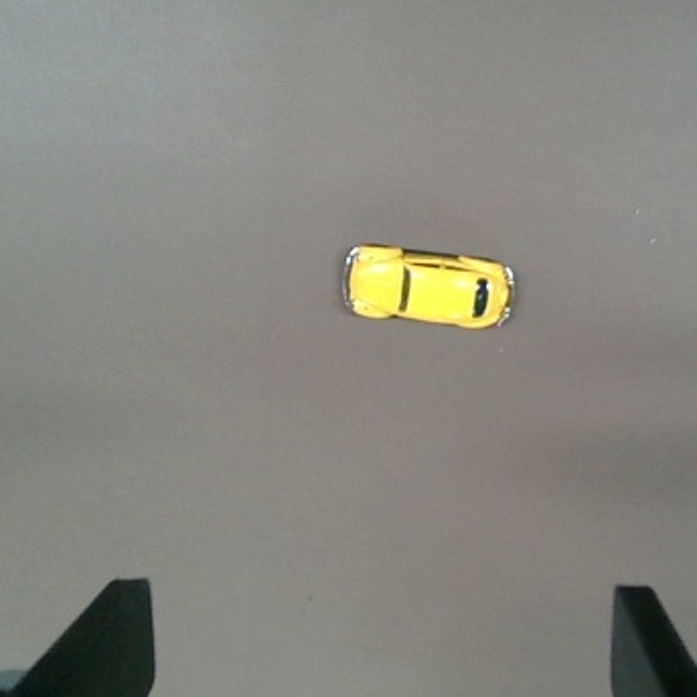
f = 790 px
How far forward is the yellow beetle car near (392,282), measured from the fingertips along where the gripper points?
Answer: Approx. 35.4 cm.
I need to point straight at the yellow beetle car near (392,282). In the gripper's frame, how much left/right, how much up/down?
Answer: Left by 1.7 cm and up by 4.2 cm.
